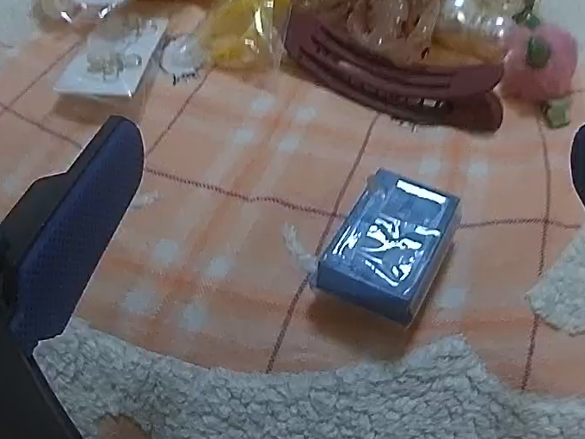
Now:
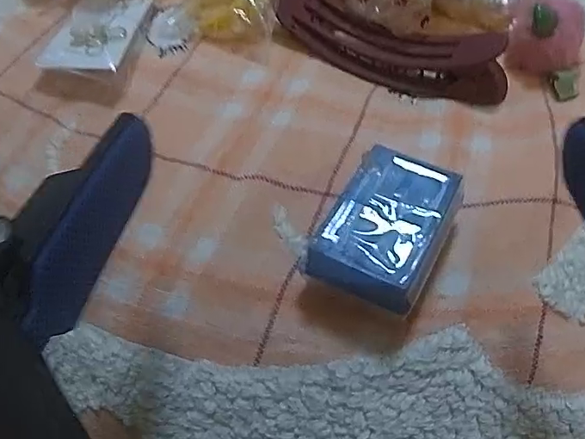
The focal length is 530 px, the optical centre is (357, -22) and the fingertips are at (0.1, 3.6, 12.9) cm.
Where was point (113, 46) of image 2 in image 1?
[128, 73]
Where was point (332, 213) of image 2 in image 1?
[340, 232]
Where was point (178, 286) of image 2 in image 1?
[195, 299]
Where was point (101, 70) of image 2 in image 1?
[118, 96]
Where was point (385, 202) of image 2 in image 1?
[389, 221]
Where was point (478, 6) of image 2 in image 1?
[476, 38]
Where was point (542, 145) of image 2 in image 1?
[535, 170]
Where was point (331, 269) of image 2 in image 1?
[340, 283]
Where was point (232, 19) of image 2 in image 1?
[243, 49]
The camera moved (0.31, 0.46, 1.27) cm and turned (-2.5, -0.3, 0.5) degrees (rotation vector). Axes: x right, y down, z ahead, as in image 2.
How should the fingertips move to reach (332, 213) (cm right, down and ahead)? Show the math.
Match in image 1: (340, 232)
Lens distortion: large, but it mostly cancels out here
Corrected for the turn = (340, 232) rotated by (2.5, 0.3, -0.5) degrees = (345, 204)
Disparity in x = 345 - 332 = 13 px
Pixels from centre = 345 - 357 = -12 px
Depth = (focal length × move right - pixels from centre × move ahead) / disparity = (530 × 0.31 - (-12) × 1.27) / 13 = (164.3 - (-15.24)) / 13 = 179.54 / 13 = 13.8 cm
Right of the camera ≈ -0.7 cm
Down from the camera ≈ 6.6 cm
From the fingertips = (right, down, depth) - fingertips = (-0.7, 6.6, 13.8) - (0.1, 3.6, 12.9) = (-0.8, 3.0, 0.9) cm
Between the fingers? no
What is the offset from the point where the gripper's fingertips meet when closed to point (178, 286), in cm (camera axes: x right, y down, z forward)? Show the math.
Match in image 1: (195, 299)
Lens distortion: large, but it mostly cancels out here
Corrected for the turn = (195, 299) rotated by (2.5, 0.3, -0.5) degrees = (205, 269)
Disparity in x = 205 - 178 = 27 px
Pixels from centre = 205 - 357 = -152 px
Depth = (focal length × move right - pixels from centre × move ahead) / disparity = (530 × 0.31 - (-152) × 1.27) / 27 = (164.3 - (-193.04)) / 27 = 357.34 / 27 = 13.2 cm
Right of the camera ≈ -5.3 cm
Down from the camera ≈ 9.2 cm
From the fingertips = (right, down, depth) - fingertips = (-5.3, 9.2, 13.2) - (0.1, 3.6, 12.9) = (-5.4, 5.6, 0.3) cm
Between the fingers? no
